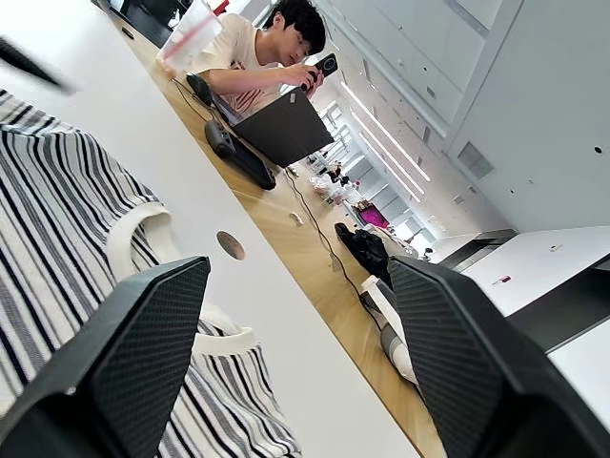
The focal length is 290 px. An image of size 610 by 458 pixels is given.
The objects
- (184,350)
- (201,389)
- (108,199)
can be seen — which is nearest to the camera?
(184,350)

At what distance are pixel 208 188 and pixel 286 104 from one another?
510mm

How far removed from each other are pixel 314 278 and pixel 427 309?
0.506m

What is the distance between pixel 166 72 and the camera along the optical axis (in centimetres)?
70.7

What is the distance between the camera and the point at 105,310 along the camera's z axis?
0.211 ft

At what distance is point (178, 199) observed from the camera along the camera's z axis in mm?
363

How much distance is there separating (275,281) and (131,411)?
0.364 metres

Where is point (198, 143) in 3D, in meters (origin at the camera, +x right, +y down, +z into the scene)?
(-0.202, -0.200, 0.563)

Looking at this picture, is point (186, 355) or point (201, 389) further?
point (201, 389)

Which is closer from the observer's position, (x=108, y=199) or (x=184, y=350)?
(x=184, y=350)

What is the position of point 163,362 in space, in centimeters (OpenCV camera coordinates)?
(-3.5, 2.9, 7.4)

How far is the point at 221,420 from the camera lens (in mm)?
190

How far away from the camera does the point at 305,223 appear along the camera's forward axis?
2.692 ft

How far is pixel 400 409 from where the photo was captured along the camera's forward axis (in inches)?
19.10

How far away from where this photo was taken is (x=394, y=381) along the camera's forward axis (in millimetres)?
547

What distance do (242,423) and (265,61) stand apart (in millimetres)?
1257

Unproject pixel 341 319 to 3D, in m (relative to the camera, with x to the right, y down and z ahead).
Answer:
(0.074, 0.138, 0.548)

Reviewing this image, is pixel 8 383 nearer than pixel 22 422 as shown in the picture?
No

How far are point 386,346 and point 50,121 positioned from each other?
0.613m

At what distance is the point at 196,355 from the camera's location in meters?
0.216

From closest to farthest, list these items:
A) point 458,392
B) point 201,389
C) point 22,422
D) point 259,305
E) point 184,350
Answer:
point 22,422
point 458,392
point 184,350
point 201,389
point 259,305

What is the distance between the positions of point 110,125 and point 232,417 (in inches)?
13.98

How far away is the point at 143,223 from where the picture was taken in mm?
268
